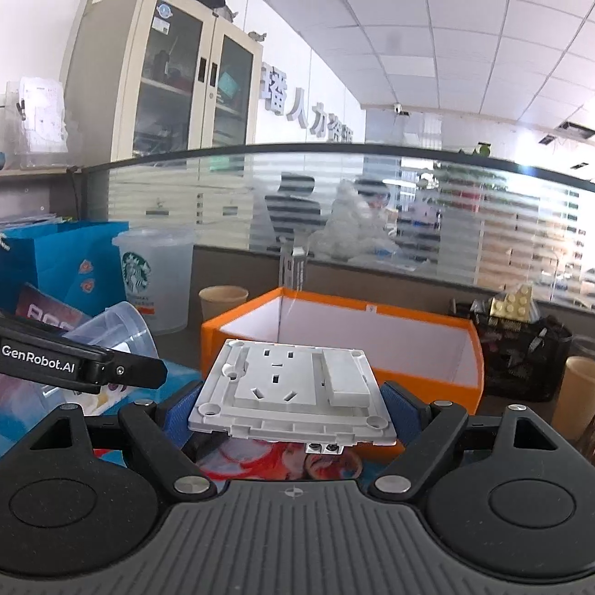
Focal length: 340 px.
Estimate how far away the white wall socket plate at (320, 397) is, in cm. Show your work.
Real span ~ 6.9 cm
Edge pixels: (202, 389), (384, 405)
Span in pixels = sqrt((384 - 202)**2 + (405 - 389)**2) = 183 px
Distance from the camera = focal length * real span / span in pixels = 340 * 6.9 / 183 = 12.8 cm
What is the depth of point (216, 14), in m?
1.027
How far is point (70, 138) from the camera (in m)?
0.873
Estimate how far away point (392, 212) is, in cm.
54.7
